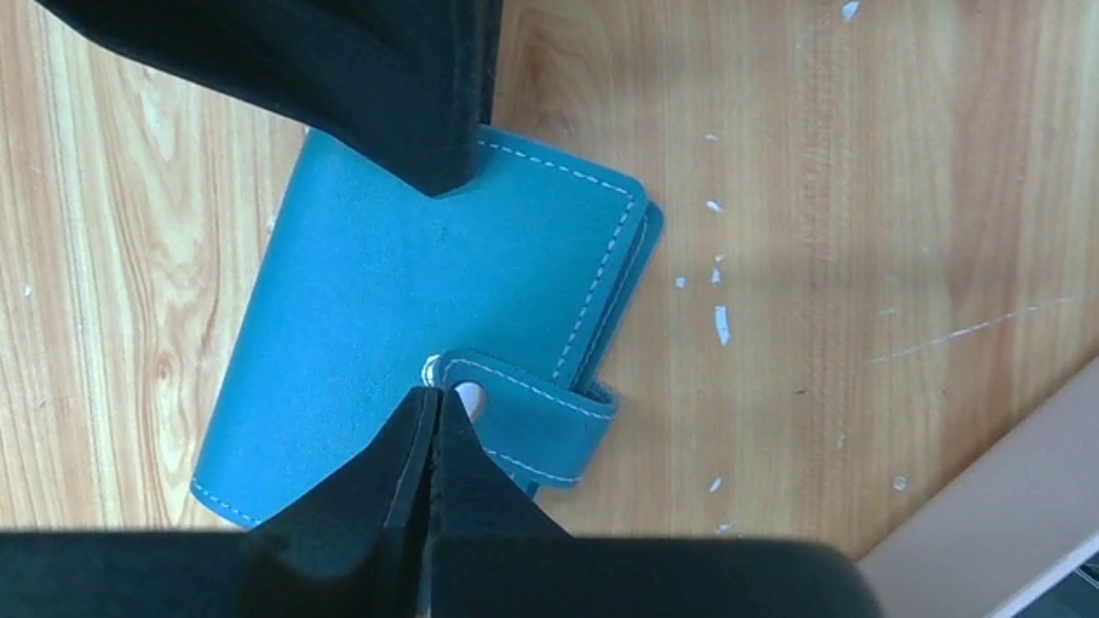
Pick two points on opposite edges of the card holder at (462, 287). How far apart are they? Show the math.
Real size ≈ 8.2 cm
Edge pixels: (253, 289), (615, 407)
Apparent size = √((615 − 253)² + (407 − 289)²) = 381 px
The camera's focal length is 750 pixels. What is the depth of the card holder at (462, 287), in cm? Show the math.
Depth = focal length × real size ÷ apparent size = 750 × 8.2 ÷ 381 = 16.1 cm
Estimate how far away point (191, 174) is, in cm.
18.0
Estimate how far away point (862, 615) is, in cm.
3.2
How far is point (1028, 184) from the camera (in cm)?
15.4
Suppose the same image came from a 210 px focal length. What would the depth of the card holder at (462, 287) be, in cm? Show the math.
Depth = focal length × real size ÷ apparent size = 210 × 8.2 ÷ 381 = 4.5 cm
